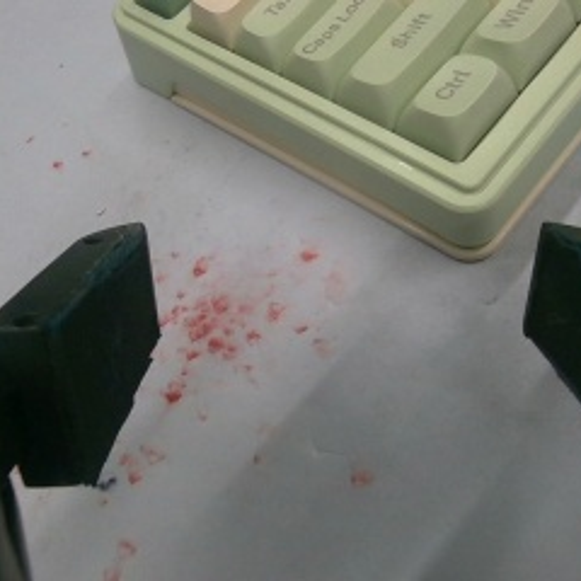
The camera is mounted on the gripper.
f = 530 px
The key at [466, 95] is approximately 2.2 cm in width.
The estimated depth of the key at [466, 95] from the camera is 11.1 cm.
